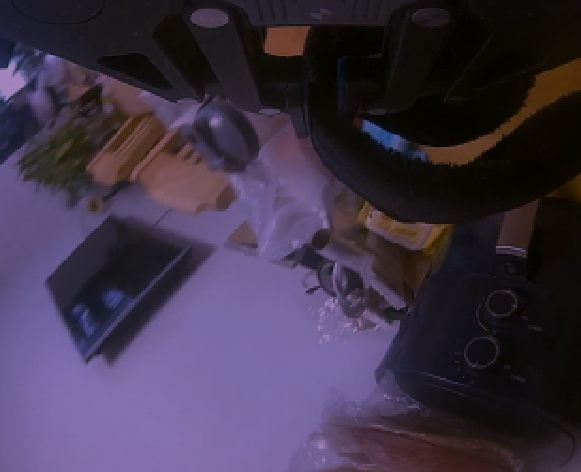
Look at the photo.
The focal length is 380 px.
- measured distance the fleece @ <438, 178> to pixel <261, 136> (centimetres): 34.4
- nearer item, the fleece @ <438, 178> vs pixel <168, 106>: fleece @ <438, 178>
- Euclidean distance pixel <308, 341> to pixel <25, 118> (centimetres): 323.9
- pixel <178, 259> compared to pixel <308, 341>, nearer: pixel <308, 341>
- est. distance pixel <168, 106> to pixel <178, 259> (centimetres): 55.7
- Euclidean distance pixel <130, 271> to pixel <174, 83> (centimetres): 136.6
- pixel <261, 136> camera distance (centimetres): 42.7
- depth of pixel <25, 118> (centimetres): 260.8
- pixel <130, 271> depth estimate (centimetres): 131.1
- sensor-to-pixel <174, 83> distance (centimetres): 8.4
